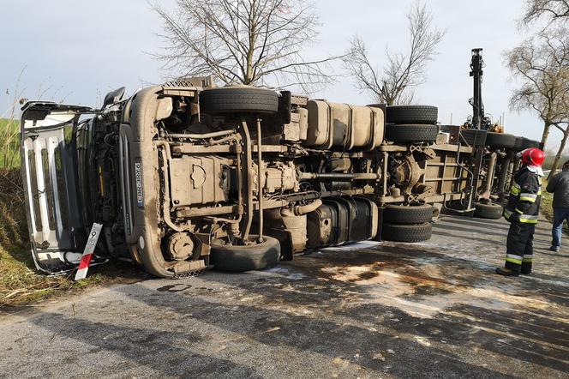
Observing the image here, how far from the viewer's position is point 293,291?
416 cm

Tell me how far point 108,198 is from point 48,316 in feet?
5.17

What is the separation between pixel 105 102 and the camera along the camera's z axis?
16.3 ft

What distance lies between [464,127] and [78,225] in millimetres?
9604

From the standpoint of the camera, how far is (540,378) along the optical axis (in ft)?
8.68

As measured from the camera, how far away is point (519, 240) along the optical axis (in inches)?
195

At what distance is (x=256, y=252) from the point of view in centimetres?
466

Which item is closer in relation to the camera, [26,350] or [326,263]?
[26,350]

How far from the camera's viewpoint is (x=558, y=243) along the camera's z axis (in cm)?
653

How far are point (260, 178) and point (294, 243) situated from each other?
1143mm

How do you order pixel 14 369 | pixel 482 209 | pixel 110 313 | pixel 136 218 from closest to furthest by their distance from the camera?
pixel 14 369, pixel 110 313, pixel 136 218, pixel 482 209

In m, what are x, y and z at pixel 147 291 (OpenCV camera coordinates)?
(-1.37, 1.03, 4.05)

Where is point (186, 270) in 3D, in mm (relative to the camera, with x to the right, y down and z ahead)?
(-1086, 897, 4469)

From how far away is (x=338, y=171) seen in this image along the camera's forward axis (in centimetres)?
656

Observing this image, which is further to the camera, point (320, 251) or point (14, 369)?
point (320, 251)

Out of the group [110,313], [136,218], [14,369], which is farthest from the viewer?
[136,218]

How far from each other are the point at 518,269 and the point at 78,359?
4816 millimetres

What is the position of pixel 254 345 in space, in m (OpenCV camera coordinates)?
(-0.22, 1.14, 2.96)

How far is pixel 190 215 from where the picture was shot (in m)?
4.45

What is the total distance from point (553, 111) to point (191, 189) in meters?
24.0

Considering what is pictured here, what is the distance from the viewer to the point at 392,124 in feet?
22.4

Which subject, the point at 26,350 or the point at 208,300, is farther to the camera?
the point at 208,300

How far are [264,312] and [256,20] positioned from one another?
897 centimetres
